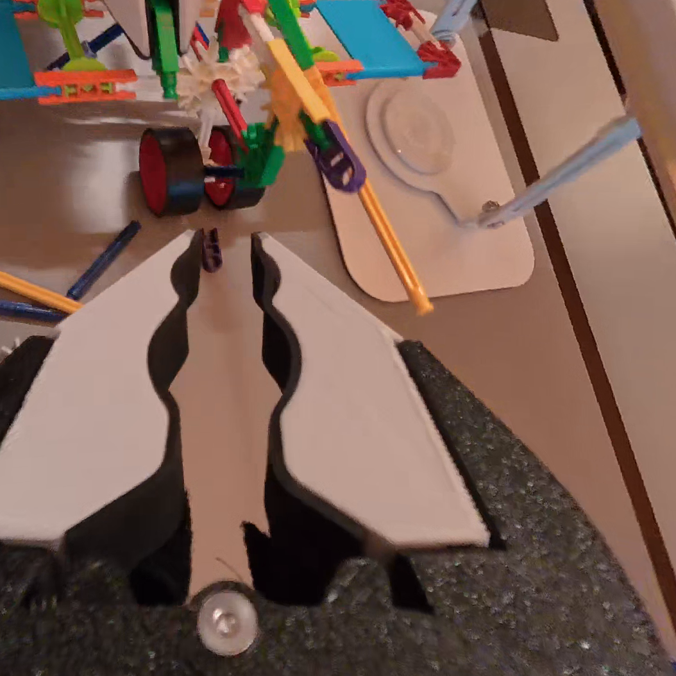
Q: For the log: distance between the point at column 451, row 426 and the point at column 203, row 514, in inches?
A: Approx. 7.3 inches
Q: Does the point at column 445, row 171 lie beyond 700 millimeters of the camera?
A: No
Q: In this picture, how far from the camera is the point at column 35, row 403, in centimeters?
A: Approx. 7.4 centimeters
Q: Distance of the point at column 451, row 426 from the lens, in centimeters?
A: Approx. 8.5 centimeters
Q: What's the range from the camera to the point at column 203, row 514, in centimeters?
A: Approx. 23.9 centimeters
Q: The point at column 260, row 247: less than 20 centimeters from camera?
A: Yes
